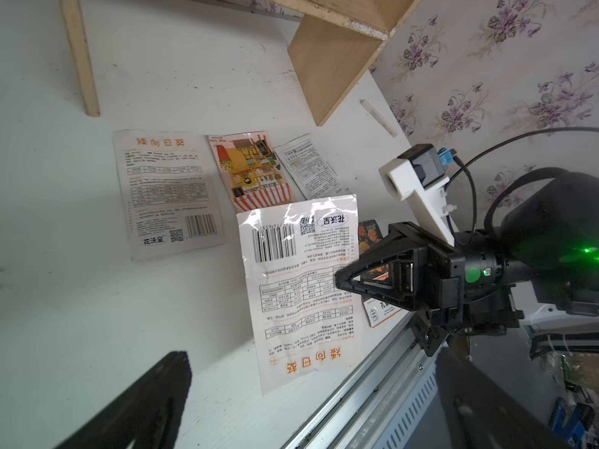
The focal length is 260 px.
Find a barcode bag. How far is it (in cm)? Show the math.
Position in the image: (299, 239)
Edges: (295, 203), (319, 369)
Apparent size = √((319 - 295)² + (369 - 203)²) = 168 px
True size ≈ 15.4 cm
Distance from the camera = focal length × true size / apparent size = 260 × 15.4 / 168 = 23.8 cm
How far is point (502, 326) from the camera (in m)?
0.424
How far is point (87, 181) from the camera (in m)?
0.310
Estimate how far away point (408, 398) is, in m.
0.433
